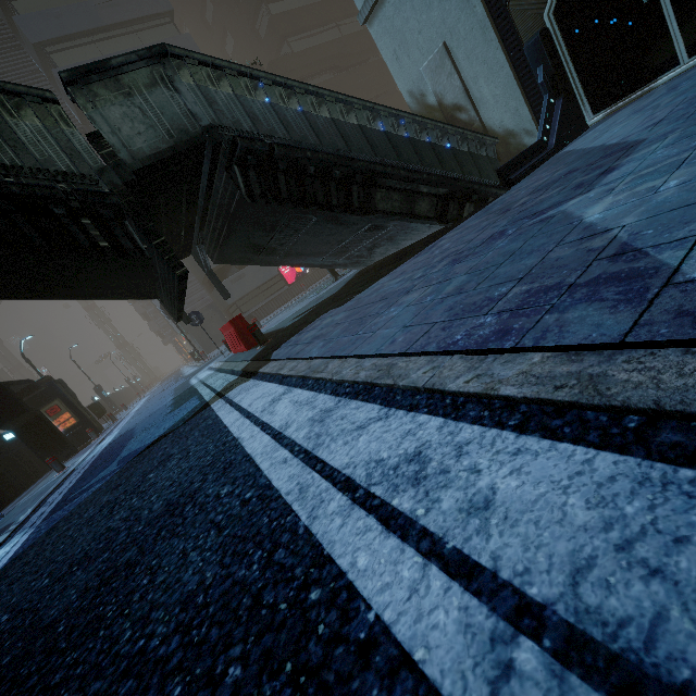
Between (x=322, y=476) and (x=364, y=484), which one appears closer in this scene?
(x=364, y=484)

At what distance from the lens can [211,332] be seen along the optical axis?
26328mm

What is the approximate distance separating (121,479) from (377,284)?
453 centimetres

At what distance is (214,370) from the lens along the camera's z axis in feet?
36.1

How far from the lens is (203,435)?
3.80m

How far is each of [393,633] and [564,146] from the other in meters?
9.38

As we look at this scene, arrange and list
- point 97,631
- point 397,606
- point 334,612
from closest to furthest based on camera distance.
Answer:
point 397,606 < point 334,612 < point 97,631

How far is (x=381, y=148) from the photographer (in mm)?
5973

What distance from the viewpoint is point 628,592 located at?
0.65 metres

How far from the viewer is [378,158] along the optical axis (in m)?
5.84

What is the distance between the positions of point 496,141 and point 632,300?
23.6ft

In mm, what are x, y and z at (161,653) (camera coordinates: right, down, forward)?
(-657, 1075, 1227)

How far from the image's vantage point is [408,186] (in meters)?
5.87

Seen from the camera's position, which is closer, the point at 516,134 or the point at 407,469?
the point at 407,469

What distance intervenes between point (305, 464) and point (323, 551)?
0.66 meters

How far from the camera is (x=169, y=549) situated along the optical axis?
6.21ft

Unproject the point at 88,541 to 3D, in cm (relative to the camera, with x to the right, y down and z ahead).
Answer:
(-215, 160, 289)

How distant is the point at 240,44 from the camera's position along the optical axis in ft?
102

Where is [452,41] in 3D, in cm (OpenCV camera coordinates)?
(277, -809, 920)

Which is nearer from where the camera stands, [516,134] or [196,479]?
[196,479]

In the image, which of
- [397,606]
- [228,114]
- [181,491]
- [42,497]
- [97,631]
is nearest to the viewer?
[397,606]

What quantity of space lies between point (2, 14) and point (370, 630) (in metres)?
35.4

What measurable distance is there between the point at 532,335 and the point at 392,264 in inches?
228
